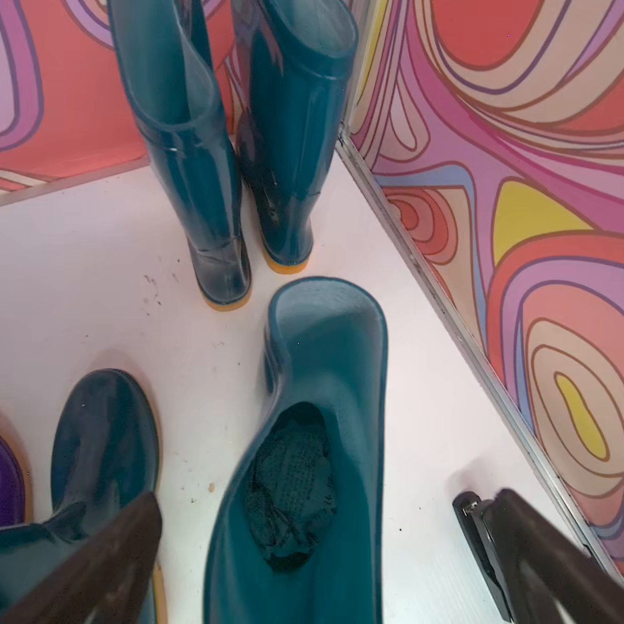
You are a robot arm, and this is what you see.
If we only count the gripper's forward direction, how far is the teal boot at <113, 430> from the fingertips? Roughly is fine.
Approx. 0.16 meters.
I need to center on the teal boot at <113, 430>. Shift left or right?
Looks like left.
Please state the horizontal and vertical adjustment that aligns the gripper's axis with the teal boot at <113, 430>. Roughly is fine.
It's 0.18 meters left and 0.12 meters down.
